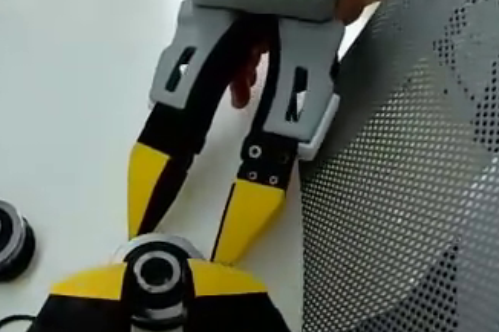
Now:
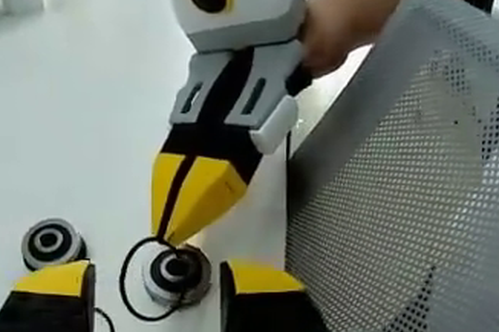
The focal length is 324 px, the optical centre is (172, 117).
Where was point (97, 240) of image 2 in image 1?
[50, 228]
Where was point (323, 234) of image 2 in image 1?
[340, 215]
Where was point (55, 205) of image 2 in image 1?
[2, 183]
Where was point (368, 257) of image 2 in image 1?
[403, 245]
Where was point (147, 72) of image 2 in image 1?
[120, 27]
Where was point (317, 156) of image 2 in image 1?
hidden
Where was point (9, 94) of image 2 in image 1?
out of view
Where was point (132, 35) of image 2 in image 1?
out of view
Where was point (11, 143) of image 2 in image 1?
out of view
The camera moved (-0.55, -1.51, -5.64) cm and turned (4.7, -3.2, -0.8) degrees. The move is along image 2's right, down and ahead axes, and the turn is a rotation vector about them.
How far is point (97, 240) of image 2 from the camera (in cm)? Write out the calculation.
Same point in image 1: (50, 228)
Lens distortion: too large to triangulate
Estimated depth ≈ 21.7 cm
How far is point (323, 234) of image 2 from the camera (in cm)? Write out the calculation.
Same point in image 1: (340, 215)
Lens distortion: too large to triangulate
Estimated depth ≈ 21.3 cm
